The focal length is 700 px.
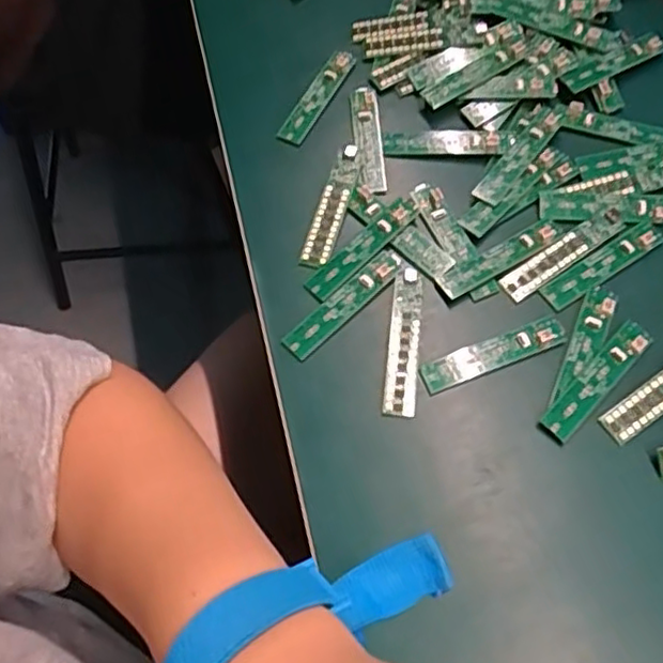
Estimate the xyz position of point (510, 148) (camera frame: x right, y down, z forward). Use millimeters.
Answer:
(114, -117, 443)

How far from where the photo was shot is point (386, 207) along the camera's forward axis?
1.407 feet

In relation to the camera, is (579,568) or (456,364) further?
(456,364)

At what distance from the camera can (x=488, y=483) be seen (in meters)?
0.36

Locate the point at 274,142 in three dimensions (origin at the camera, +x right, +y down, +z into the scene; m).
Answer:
(-0.038, -0.125, 0.462)

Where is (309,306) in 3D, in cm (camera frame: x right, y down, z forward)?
(-1.3, -1.5, 40.8)

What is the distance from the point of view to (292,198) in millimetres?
441

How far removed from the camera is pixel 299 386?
15.25 inches

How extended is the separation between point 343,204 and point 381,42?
0.14m

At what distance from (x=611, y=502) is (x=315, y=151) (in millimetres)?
272

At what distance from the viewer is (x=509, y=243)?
0.42m

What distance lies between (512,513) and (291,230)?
0.685ft

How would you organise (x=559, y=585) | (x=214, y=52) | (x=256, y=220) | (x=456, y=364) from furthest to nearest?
1. (x=214, y=52)
2. (x=256, y=220)
3. (x=456, y=364)
4. (x=559, y=585)

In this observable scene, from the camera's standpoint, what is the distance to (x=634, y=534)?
352 mm

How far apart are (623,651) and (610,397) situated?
4.92 inches

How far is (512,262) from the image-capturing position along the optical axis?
0.41 m

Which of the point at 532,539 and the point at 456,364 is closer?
the point at 532,539

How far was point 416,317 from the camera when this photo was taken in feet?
1.31

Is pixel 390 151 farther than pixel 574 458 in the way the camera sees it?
Yes

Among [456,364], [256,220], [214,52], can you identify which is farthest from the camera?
[214,52]

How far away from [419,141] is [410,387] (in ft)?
0.56

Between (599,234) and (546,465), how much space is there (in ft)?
0.48

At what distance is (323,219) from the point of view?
427mm
